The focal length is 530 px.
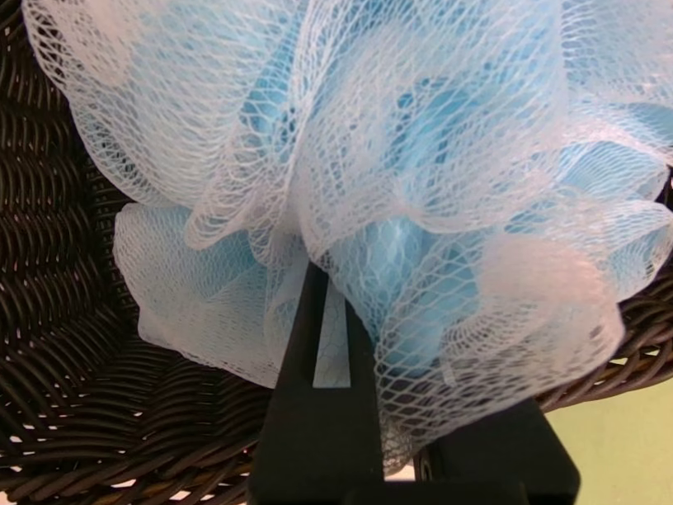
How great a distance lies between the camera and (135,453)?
14.5 cm

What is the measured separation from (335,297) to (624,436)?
0.204 meters

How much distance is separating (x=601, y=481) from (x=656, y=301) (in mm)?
118

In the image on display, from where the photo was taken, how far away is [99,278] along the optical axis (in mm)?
224

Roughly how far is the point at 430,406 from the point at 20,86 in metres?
0.189

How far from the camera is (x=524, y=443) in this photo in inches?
3.91

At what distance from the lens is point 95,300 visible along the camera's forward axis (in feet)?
0.711

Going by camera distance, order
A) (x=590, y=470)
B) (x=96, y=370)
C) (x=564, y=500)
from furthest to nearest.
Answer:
1. (x=590, y=470)
2. (x=96, y=370)
3. (x=564, y=500)

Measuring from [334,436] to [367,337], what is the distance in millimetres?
29

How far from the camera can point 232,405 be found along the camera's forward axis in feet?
0.545

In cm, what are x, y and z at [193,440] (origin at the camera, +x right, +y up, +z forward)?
(-4.0, -5.2, 14.8)

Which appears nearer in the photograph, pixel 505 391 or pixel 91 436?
pixel 505 391

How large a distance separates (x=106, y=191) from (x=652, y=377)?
21.6 cm

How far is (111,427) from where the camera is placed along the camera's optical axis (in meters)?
0.158

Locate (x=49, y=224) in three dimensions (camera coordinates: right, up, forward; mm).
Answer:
(-108, 10, 198)

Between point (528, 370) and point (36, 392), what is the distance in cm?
14.0

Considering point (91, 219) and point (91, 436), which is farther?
point (91, 219)

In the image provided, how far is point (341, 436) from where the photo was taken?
0.095 meters

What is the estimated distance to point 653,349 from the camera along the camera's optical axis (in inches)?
6.44

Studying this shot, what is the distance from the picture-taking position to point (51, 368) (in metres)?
0.171

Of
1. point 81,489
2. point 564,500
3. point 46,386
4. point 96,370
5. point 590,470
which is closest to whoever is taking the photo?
point 564,500

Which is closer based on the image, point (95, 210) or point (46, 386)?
point (46, 386)

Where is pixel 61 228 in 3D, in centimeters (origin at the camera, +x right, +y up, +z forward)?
(-10.8, 1.0, 20.6)
